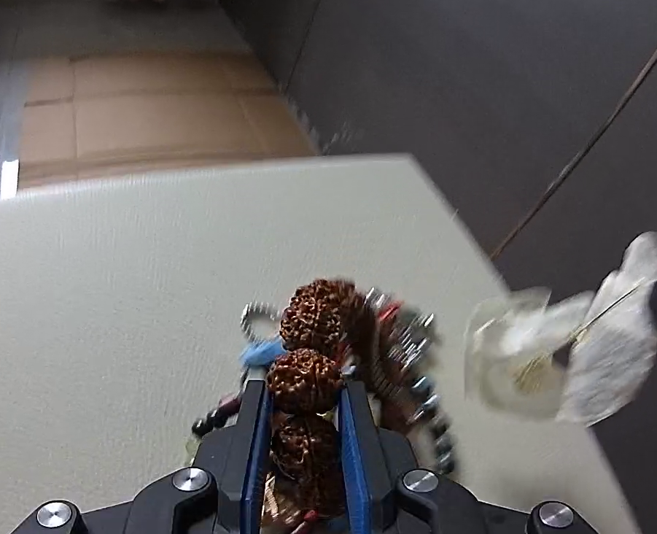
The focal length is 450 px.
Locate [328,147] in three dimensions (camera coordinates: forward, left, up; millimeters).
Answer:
(1026, -2, 279)

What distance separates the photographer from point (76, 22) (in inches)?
43.35

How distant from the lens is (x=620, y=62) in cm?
44.3

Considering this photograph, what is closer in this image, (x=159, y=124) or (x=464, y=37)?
(x=464, y=37)

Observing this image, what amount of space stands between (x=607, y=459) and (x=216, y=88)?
117.6 centimetres

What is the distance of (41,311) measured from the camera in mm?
162

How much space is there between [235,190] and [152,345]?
0.105 meters

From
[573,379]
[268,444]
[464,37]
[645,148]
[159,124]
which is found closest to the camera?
[268,444]

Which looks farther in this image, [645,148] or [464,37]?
[464,37]

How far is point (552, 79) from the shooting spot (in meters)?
0.537

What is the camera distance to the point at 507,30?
0.576 meters

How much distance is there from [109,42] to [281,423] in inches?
53.20

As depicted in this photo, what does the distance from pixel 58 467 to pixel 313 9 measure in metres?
1.113

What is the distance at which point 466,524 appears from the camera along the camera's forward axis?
67 millimetres

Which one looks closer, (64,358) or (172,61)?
(64,358)

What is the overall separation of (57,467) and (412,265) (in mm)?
206

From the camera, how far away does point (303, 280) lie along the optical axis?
22.2 centimetres

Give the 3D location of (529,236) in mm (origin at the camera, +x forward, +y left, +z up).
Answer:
(623, -300, 46)

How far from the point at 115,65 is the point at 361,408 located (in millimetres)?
1227

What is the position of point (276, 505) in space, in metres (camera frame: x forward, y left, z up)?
(0.147, 0.018, -0.087)

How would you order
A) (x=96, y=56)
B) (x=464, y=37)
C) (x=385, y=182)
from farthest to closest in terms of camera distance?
(x=96, y=56)
(x=464, y=37)
(x=385, y=182)

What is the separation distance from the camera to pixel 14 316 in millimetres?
155

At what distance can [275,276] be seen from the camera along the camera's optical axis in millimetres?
218
